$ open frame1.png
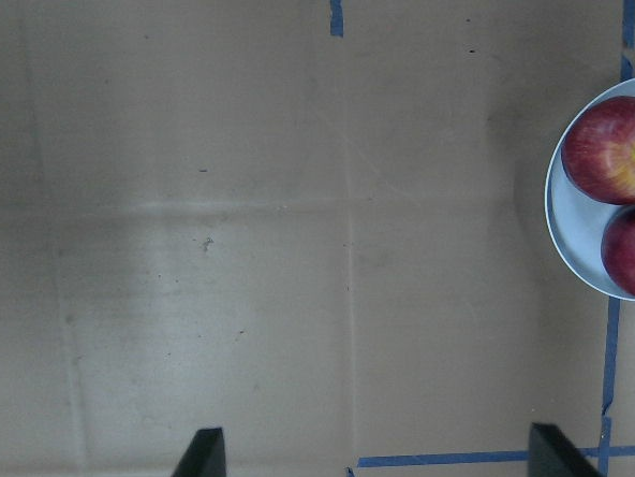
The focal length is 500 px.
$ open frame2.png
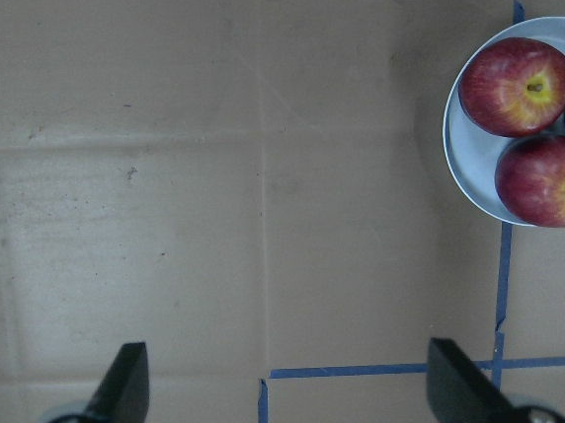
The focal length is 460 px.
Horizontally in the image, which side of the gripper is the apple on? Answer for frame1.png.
Right.
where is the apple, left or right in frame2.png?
Right.
